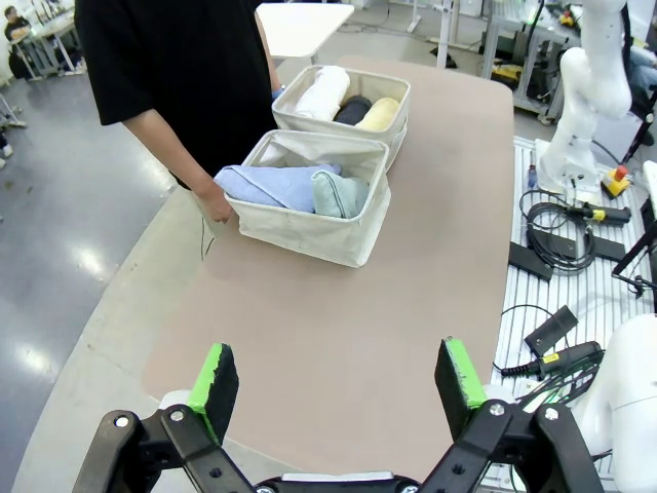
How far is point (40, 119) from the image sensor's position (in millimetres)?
2968

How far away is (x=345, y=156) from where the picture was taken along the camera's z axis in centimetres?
76.1

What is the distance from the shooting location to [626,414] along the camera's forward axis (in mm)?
332

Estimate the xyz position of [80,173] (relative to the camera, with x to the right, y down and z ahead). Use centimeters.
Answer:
(-188.2, -59.4, 236.5)

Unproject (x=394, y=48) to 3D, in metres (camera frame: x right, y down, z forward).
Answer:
(0.607, -1.818, 2.978)

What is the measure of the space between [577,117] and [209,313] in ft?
3.389

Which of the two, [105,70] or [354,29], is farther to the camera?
[354,29]

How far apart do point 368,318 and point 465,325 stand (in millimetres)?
179

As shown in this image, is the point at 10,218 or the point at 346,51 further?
the point at 346,51

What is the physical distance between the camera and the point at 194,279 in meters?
0.719

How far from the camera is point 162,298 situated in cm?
172.9

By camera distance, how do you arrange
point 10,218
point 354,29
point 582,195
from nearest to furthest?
point 582,195 < point 10,218 < point 354,29

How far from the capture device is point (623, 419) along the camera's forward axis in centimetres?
33.3

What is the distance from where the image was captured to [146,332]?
5.341 feet

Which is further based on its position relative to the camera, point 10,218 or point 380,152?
point 10,218

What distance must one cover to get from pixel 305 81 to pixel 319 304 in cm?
58.8

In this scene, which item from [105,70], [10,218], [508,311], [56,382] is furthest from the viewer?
[10,218]

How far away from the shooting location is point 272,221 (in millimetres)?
682

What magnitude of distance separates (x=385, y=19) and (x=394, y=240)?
3.662 m

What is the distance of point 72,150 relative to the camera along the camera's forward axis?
8.395 ft

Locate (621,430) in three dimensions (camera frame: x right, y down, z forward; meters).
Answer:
(0.378, 0.231, 0.327)

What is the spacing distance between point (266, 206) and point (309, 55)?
0.862m

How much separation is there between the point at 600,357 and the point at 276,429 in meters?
0.715
